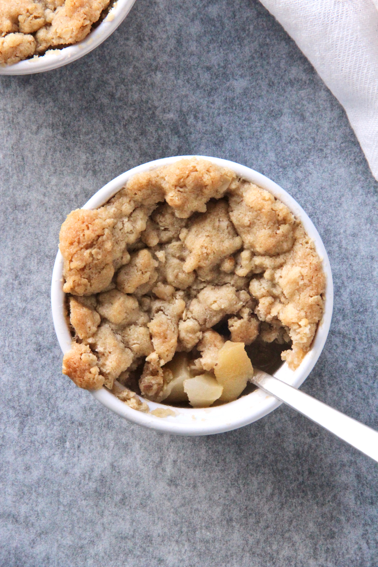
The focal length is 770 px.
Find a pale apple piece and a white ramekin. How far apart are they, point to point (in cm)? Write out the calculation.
Pale apple piece: pixel (233, 369), depth ≈ 25.3 cm
White ramekin: pixel (241, 405), depth ≈ 25.4 cm
Difference in the image plane ≈ 1.2 cm
Depth difference = 25.4 - 25.3 = 0.1 cm
Distance = √(difference in the image plane² + depth difference²) = √(1.2² + 0.1²) = 1.2 cm
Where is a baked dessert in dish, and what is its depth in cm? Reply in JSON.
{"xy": [186, 287], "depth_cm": 26.0}
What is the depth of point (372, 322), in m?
0.300
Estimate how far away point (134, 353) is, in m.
0.253
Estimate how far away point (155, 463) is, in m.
0.303
